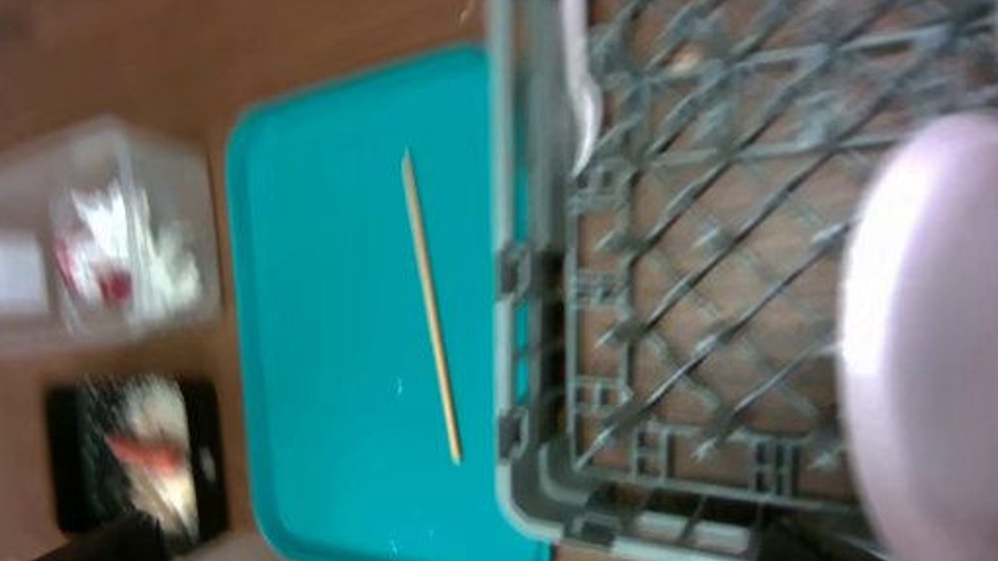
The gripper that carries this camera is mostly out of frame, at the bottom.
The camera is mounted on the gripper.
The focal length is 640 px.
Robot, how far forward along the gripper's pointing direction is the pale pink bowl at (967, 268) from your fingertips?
Close to 6.7 inches.
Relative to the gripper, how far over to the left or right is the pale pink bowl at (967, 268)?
For the pale pink bowl at (967, 268): 8.0 inches right.
